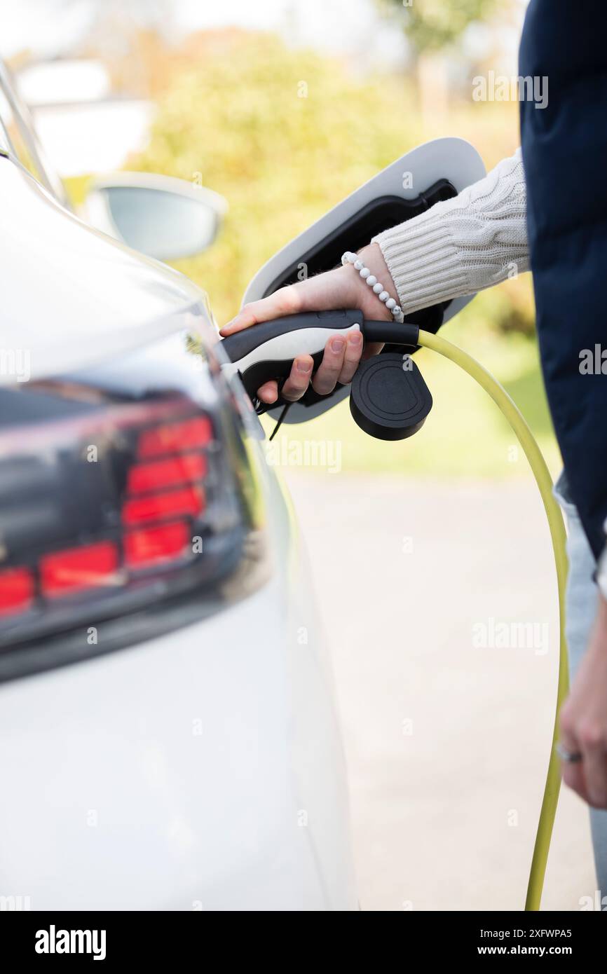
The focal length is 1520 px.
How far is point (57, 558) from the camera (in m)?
0.90
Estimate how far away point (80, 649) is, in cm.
90.2
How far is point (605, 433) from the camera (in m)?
0.98
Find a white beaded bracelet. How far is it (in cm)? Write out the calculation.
Location: (373, 284)
Edge pixels: (346, 250), (404, 319)
Span in pixels = √((404 − 346)² + (319 − 250)²) = 90 px
Actual span ≈ 7.5 cm
Depth = focal length × actual span ÷ span in pixels = 1520 × 7.5 ÷ 90 = 126.7 cm
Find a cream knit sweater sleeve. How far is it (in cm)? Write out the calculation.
Location: (461, 241)
Edge pixels: (397, 289), (525, 194)
Span in pixels = √((525 − 397)² + (289 − 194)²) = 159 px
Actual span ≈ 13.1 cm
Depth = focal length × actual span ÷ span in pixels = 1520 × 13.1 ÷ 159 = 125.2 cm
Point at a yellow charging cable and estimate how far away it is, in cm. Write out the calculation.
Location: (559, 565)
Edge pixels: (474, 359), (536, 908)
Span in pixels = √((536 − 474)² + (908 − 359)²) = 552 px
Actual span ≈ 44.6 cm
Depth = focal length × actual span ÷ span in pixels = 1520 × 44.6 ÷ 552 = 122.8 cm
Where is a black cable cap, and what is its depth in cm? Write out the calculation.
Location: (390, 396)
Edge pixels: (382, 354), (397, 439)
Span in pixels = √((397 − 382)² + (439 − 354)²) = 86 px
Actual span ≈ 6.6 cm
Depth = focal length × actual span ÷ span in pixels = 1520 × 6.6 ÷ 86 = 116.7 cm
